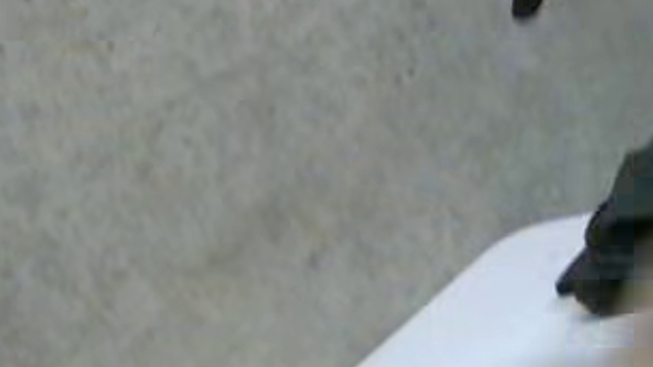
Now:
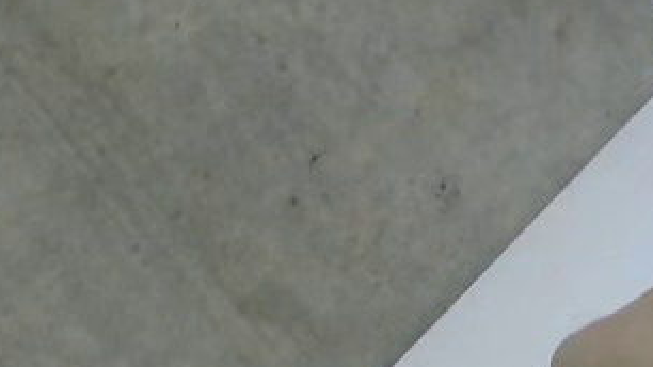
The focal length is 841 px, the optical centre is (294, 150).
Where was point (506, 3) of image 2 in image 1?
[261, 225]
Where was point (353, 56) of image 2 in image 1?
[89, 268]
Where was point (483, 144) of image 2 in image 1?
out of view
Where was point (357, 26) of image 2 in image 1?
[99, 237]
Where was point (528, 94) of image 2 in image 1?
[270, 321]
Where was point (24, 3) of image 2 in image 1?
out of view
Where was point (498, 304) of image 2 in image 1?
out of view
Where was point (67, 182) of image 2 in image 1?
out of view
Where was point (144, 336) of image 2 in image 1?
out of view
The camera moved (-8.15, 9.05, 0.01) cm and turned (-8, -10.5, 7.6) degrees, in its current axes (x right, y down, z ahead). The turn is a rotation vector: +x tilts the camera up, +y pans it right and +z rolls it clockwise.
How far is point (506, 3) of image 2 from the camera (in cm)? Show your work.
Same point in image 1: (261, 225)
Lens distortion: small
Corrected for the turn = (261, 225) rotated by (8, 10.5, -7.6) degrees = (418, 101)
Parallax in y = 101 - 3 = 98 px
Pixels from centre = 101 - 150 = -49 px
Depth = (focal length × move down - pixels from centre × move ahead) / parallax = (841 × 9.05 - (-49) × 0.01) / 98 = (7611.05 - (-0.49)) / 98 = 7611.54 / 98 = 77.7 cm
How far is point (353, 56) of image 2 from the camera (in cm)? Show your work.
Same point in image 1: (89, 268)
Lens distortion: small
Corrected for the turn = (89, 268) rotated by (8, 10.5, -7.6) degrees = (257, 163)
Parallax in y = 163 - 56 = 107 px
Pixels from centre = 163 - 150 = 13 px
Depth = (focal length × move down - pixels from centre × move ahead) / parallax = (841 × 9.05 - 13 × 0.01) / 107 = (7611.05 - 0.13) / 107 = 7610.92 / 107 = 71.1 cm
